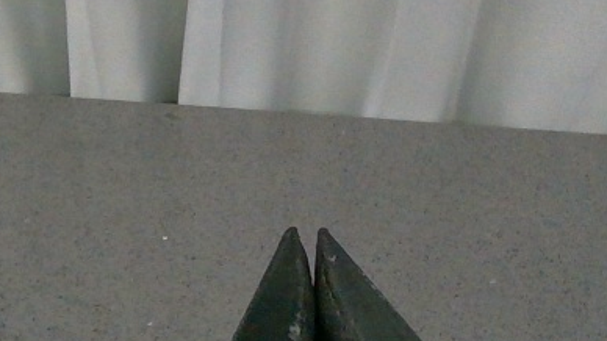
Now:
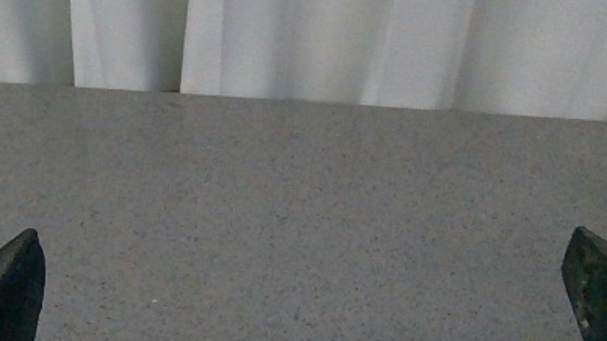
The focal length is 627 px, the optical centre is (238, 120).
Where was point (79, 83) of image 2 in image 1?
[74, 93]
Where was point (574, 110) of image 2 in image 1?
[580, 123]
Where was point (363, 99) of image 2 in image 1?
[365, 111]
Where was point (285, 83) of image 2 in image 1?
[285, 94]
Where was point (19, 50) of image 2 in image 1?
[14, 59]
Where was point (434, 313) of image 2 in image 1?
[438, 338]
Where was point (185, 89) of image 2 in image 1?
[183, 100]
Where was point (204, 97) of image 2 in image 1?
[202, 109]
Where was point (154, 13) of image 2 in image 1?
[151, 22]
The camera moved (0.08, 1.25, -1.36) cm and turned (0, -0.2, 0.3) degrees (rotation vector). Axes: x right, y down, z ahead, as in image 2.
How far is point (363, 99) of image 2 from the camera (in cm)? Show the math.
Match in image 1: (365, 111)
Lens distortion: small
With the camera's turn undone = (365, 111) rotated by (0, 0.2, -0.3) degrees = (367, 110)
Disparity in y = 110 − 99 = 11 px
Pixels from centre = 110 − 120 = -10 px
Depth = (focal length × move down − pixels from centre × move ahead) ÷ disparity = (627 × 1.25 − (-10) × (-1.36)) ÷ 11 = (783.75 − 13.6) ÷ 11 = 770.15 ÷ 11 = 70.0 cm
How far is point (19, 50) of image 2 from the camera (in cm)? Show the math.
Match in image 1: (14, 59)
Lens distortion: small
With the camera's turn undone = (14, 59) rotated by (0, 0.2, -0.3) degrees = (16, 60)
Disparity in y = 60 − 50 = 10 px
Pixels from centre = 60 − 120 = -60 px
Depth = (focal length × move down − pixels from centre × move ahead) ÷ disparity = (627 × 1.25 − (-60) × (-1.36)) ÷ 10 = (783.75 − 81.6) ÷ 10 = 702.15 ÷ 10 = 70.2 cm
